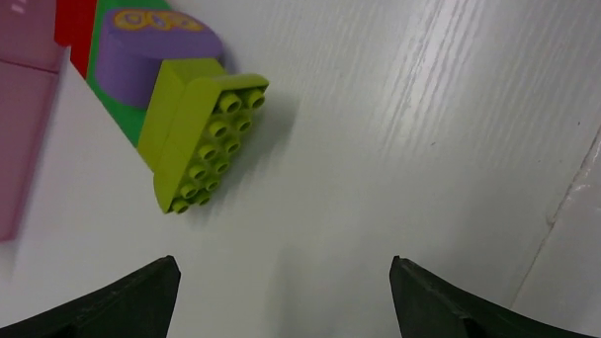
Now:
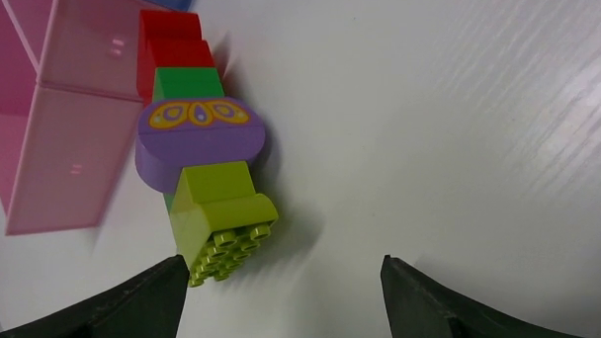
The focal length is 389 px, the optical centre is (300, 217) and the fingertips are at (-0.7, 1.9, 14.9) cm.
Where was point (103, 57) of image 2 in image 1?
[4, 13]
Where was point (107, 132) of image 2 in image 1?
[17, 110]
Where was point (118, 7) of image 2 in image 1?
out of view
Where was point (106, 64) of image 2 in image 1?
[8, 22]
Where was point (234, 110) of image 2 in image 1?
[187, 20]
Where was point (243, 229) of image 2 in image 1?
[243, 94]
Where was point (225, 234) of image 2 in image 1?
[231, 96]
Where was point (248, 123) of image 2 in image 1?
[203, 30]
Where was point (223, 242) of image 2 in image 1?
[231, 104]
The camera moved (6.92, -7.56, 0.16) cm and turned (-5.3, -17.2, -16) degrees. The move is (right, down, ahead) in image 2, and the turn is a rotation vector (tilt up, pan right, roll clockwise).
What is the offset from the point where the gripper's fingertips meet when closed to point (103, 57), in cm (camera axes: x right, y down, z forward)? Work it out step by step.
Same point in image 1: (4, 13)
Lens distortion: small
Without the rotation = (4, 13) rotated by (5.3, 17.2, 16) degrees = (208, -56)
Disparity in y = -56 - 57 = -113 px
Pixels from centre = -56 - 217 = -273 px
Depth = (focal length * move down - pixels from centre * move ahead) / disparity = (389 * (-7.56) - (-273) * 0.16) / (-113) = (-2940.84 - (-43.68)) / (-113) = -2897.16 / (-113) = 25.6 cm
Right of the camera ≈ -13.1 cm
Down from the camera ≈ -10.7 cm
Offset = (right, down, depth) - fingertips = (-13.1, -10.7, 25.6) - (-0.7, 1.9, 14.9) = (-12.4, -12.6, 10.7) cm
Between the fingers? no
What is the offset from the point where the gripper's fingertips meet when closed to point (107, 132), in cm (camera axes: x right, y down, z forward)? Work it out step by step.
Same point in image 1: (17, 110)
Lens distortion: small
Without the rotation = (17, 110) rotated by (5.3, 17.2, 16) degrees = (198, 36)
Disparity in y = 36 - 132 = -96 px
Pixels from centre = 36 - 217 = -181 px
Depth = (focal length * move down - pixels from centre * move ahead) / disparity = (389 * (-7.56) - (-181) * 0.16) / (-96) = (-2940.84 - (-28.96)) / (-96) = -2911.88 / (-96) = 30.3 cm
Right of the camera ≈ -15.2 cm
Down from the camera ≈ -6.6 cm
Offset = (right, down, depth) - fingertips = (-15.2, -6.6, 30.3) - (-0.7, 1.9, 14.9) = (-14.5, -8.5, 15.4) cm
Between the fingers? no
